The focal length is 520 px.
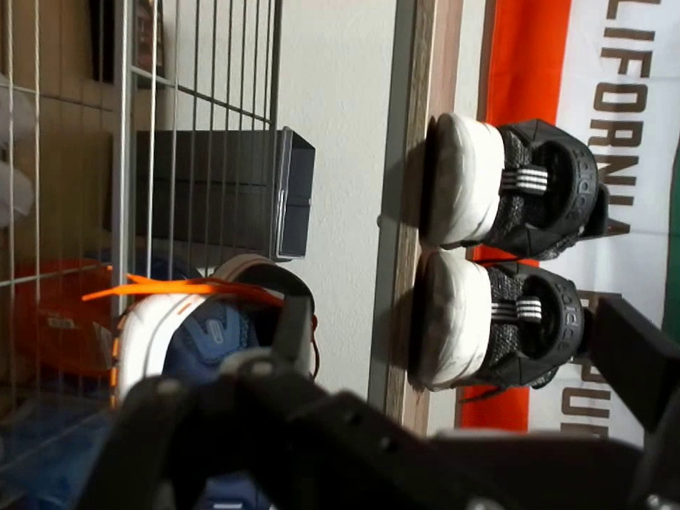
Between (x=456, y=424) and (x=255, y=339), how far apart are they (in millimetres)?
690

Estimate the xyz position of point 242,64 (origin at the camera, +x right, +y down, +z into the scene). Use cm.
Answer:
(-18.8, -36.8, 101.8)

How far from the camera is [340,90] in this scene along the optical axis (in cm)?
100.2

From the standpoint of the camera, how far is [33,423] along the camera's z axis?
80.5 cm

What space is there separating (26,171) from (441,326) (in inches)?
28.94

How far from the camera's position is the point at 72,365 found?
775mm

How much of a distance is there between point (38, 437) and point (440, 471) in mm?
891

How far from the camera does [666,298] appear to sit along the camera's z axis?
833 millimetres

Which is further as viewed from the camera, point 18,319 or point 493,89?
point 493,89

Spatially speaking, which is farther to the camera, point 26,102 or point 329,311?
point 329,311

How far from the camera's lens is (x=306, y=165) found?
3.200 ft

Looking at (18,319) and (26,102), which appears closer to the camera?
(26,102)

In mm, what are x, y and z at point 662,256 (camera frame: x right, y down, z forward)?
(518, 2, 832)

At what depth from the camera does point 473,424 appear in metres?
0.95

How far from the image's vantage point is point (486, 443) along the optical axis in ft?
0.31

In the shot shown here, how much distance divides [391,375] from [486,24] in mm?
768

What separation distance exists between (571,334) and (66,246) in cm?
84.9

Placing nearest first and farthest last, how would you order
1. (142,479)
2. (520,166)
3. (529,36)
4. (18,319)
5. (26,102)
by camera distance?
1. (142,479)
2. (520,166)
3. (26,102)
4. (18,319)
5. (529,36)

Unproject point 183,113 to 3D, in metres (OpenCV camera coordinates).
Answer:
(-0.317, -0.288, 1.071)

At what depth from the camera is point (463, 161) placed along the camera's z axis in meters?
0.30

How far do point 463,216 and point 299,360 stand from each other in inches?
7.95

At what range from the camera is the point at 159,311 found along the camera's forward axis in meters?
0.39

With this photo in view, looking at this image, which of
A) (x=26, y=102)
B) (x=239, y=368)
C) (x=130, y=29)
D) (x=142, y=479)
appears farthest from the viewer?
(x=26, y=102)
